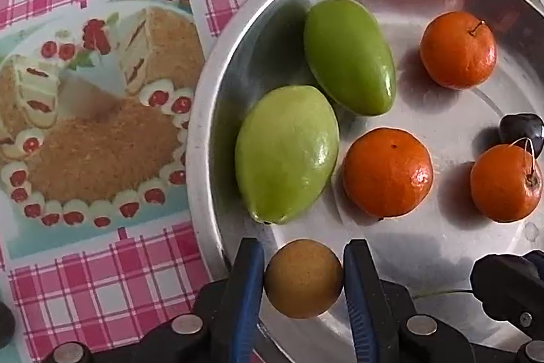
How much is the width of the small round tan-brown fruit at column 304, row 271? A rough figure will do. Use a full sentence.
To grasp the small round tan-brown fruit at column 304, row 271, the gripper must open about 2cm.

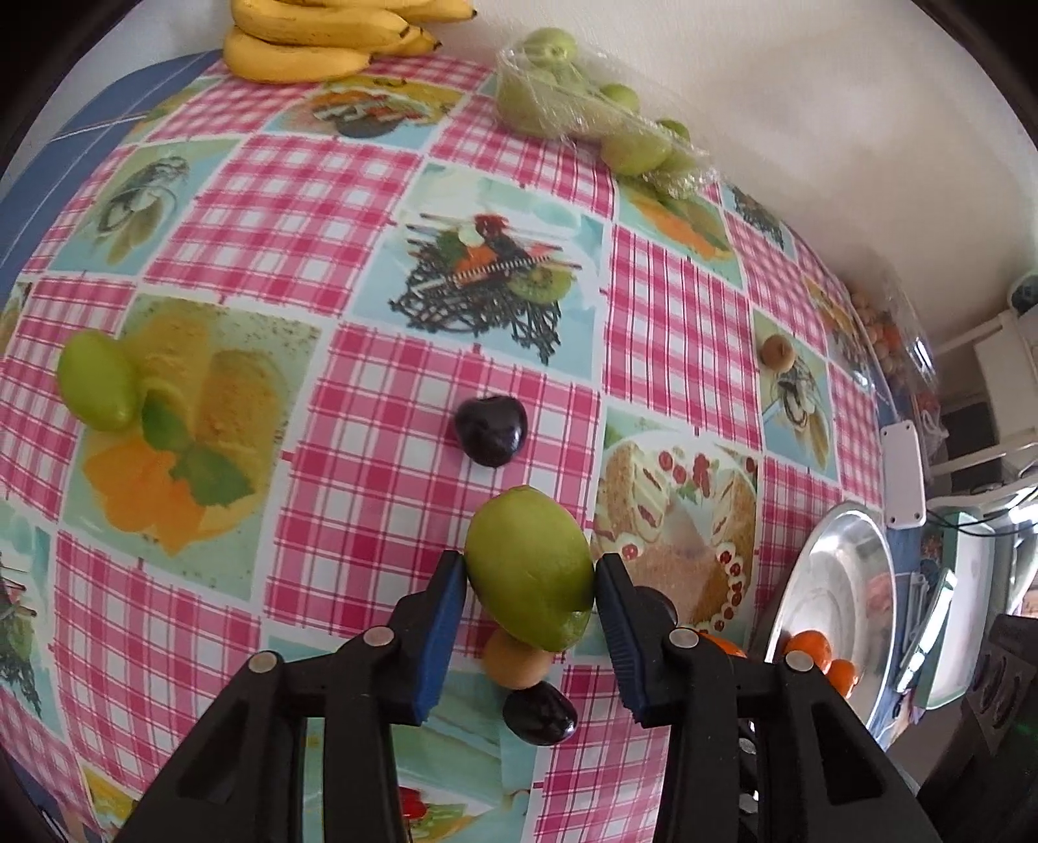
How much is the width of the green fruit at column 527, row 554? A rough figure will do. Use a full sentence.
To grasp the green fruit at column 527, row 554, the gripper must open about 4cm.

